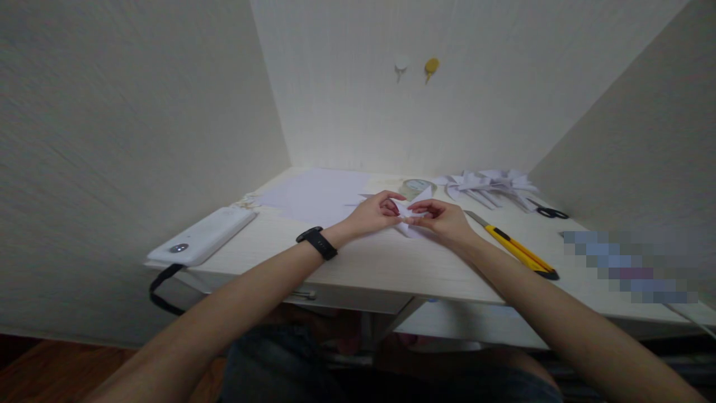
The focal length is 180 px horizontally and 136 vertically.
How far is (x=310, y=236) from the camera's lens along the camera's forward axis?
0.251 meters

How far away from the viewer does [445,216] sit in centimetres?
28.8

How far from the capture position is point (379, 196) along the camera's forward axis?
0.305 m

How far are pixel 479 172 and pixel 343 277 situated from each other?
53.7 cm

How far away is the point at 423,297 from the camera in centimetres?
26.3

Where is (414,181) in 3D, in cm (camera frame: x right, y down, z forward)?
(13.7, -7.7, 49.7)

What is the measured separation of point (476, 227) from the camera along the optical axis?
39.0 centimetres

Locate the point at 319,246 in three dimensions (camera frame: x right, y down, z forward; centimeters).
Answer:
(-6.3, 8.1, 24.6)

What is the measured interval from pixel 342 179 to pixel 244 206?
294mm

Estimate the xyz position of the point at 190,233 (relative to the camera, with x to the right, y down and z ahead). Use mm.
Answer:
(-276, 66, 280)

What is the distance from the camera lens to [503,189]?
1.631 feet

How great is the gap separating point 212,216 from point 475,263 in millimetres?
454

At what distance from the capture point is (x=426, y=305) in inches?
19.65

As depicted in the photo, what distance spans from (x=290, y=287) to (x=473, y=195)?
1.702ft

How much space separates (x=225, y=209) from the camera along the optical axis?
0.338m

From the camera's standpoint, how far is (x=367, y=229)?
0.266 metres

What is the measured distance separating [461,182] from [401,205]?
30.4 cm
